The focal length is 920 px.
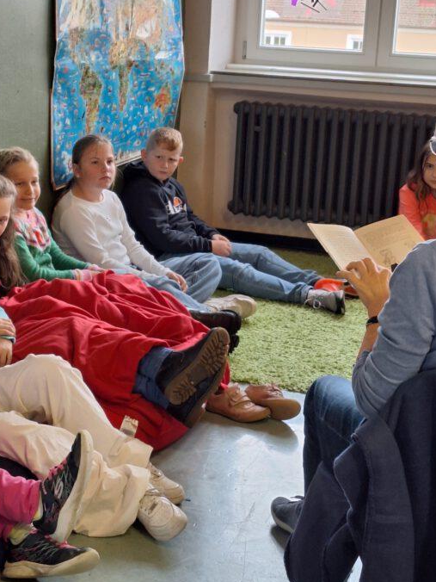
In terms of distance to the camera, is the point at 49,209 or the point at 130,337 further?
the point at 49,209

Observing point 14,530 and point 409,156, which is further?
point 409,156

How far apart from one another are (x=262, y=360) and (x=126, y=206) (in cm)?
102

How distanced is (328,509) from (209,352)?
86 cm

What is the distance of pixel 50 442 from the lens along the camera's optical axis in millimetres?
2074

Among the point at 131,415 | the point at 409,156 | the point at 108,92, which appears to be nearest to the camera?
the point at 131,415

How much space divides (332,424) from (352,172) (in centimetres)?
291

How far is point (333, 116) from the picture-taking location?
4.49 metres

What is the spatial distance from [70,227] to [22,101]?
1.58 ft

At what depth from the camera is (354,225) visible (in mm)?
4614

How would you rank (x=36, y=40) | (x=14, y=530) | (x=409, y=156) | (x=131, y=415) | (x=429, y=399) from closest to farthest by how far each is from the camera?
(x=429, y=399), (x=14, y=530), (x=131, y=415), (x=36, y=40), (x=409, y=156)

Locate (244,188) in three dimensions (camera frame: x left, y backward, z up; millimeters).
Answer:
(-136, -4677, 526)

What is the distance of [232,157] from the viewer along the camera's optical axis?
470cm

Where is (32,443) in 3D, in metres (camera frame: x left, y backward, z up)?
(0.41, -2.05, -0.34)

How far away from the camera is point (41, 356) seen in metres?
2.26

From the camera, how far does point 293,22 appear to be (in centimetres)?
472

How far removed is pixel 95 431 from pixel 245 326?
1.35m

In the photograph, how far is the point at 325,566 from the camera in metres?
1.62

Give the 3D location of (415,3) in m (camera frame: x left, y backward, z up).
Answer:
(-1.00, -4.56, 1.45)

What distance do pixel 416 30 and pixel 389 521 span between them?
3.70 m

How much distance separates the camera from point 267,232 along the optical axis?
4.79 metres

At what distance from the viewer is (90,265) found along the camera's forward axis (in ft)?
10.1

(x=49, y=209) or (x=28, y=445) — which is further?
(x=49, y=209)
